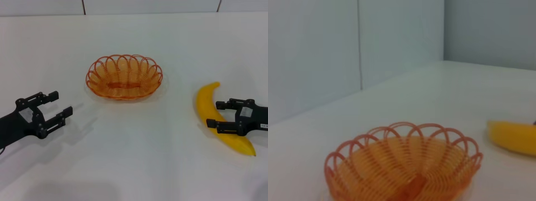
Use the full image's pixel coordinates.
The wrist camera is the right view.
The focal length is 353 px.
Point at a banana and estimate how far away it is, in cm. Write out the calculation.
Location: (517, 138)
Edge pixels: (514, 152), (518, 123)
Size in the image = √((518 − 514)² + (152 − 123)²) = 29 px
True size ≈ 3.6 cm
Depth = focal length × true size / size in the image = 353 × 3.6 / 29 = 43.8 cm
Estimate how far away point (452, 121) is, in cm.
56.5
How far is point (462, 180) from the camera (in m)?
0.358
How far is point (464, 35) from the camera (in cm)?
94.7
